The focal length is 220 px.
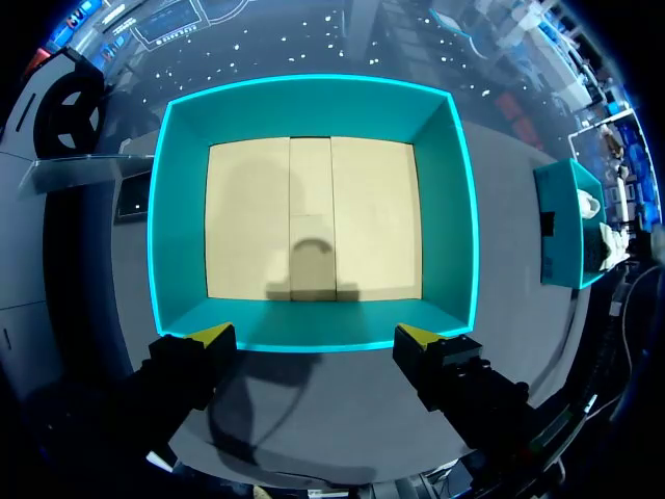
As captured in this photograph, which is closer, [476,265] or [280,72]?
[476,265]

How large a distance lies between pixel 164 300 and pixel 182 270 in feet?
0.190

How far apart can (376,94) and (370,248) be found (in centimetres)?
22.3

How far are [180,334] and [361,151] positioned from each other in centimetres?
36.1

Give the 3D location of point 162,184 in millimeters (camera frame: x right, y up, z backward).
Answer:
(-196, 78, -205)

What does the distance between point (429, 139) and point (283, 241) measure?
0.271 metres

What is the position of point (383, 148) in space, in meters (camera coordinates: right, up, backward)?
(0.098, 0.167, -0.329)

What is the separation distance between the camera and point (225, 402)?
1.096 feet

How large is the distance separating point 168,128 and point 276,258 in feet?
0.811

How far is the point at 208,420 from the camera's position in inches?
13.11

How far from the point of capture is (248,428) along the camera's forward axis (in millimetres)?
335

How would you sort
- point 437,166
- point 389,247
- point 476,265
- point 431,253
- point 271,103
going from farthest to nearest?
1. point 389,247
2. point 431,253
3. point 437,166
4. point 271,103
5. point 476,265

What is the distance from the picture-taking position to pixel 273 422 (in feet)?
1.104

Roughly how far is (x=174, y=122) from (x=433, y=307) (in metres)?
0.444

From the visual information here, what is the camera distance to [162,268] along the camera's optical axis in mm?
211

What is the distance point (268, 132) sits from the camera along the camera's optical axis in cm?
30.4

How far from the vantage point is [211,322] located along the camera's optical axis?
233mm

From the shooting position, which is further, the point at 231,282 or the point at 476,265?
the point at 231,282

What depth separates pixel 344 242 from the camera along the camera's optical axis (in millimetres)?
331

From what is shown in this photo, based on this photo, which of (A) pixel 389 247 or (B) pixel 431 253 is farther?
(A) pixel 389 247

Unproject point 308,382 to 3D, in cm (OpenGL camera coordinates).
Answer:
(-3.0, -23.5, -33.8)

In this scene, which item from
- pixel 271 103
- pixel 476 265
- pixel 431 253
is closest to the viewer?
pixel 476 265

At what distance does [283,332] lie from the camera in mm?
225
